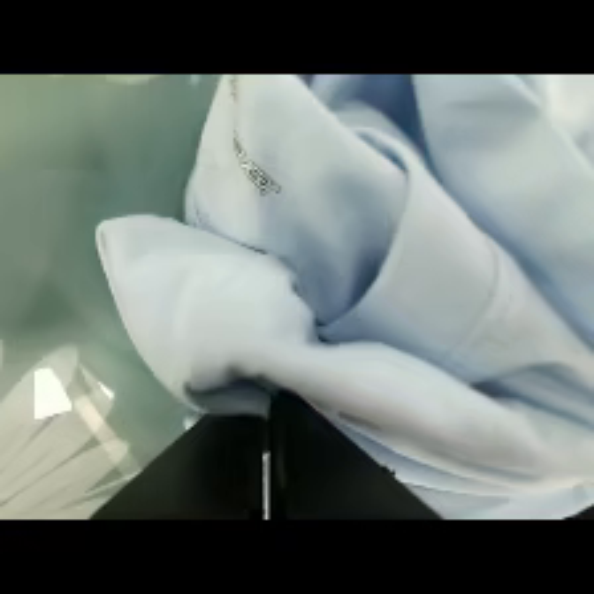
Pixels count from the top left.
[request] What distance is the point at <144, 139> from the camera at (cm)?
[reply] Somewhere near 15.6 cm.
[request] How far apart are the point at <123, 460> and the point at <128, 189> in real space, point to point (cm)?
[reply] Roughly 8.4 cm in a straight line.
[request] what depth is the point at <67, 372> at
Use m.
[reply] 0.167 m, roughly.
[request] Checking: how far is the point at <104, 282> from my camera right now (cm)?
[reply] Close to 16.4 cm.
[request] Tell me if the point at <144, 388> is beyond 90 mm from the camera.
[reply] yep
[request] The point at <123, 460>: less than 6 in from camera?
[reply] nope
